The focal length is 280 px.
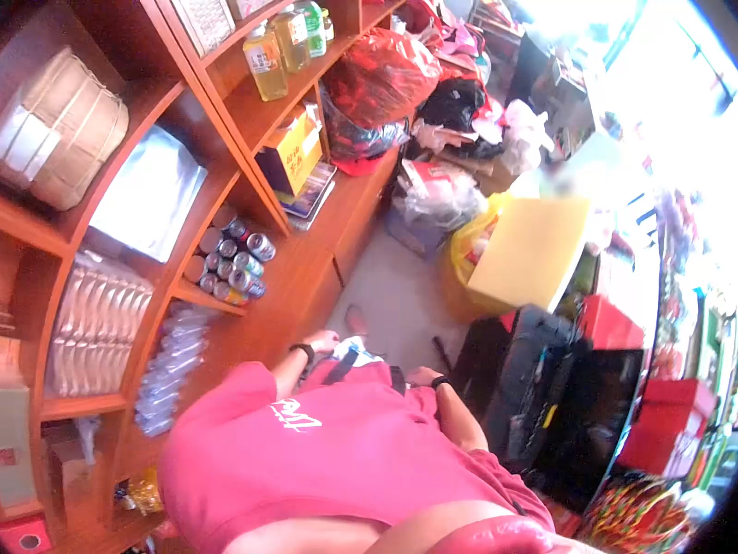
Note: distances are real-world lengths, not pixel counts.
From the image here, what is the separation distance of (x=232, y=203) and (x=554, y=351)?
1.168 m

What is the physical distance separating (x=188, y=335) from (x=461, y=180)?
1339 millimetres

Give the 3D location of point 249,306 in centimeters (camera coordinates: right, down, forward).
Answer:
(-39.8, 9.8, 88.1)

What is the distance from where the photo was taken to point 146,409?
0.679 m

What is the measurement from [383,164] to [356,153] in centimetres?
15.2

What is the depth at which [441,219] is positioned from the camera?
1206 millimetres

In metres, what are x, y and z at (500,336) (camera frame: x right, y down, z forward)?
(0.399, 0.177, 0.777)

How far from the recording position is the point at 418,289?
2164mm

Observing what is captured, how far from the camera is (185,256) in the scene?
0.492 metres

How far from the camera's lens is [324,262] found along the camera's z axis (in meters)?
0.930

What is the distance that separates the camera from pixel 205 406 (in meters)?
0.279

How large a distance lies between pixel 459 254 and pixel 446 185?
0.315 m

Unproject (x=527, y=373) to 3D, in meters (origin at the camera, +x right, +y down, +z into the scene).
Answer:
(0.468, 0.277, 0.698)

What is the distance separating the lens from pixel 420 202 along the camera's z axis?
1188 mm

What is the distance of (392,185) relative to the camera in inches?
53.67

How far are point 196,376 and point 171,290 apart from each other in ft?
1.597

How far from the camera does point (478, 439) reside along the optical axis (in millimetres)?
483

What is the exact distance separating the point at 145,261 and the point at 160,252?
3.9 cm
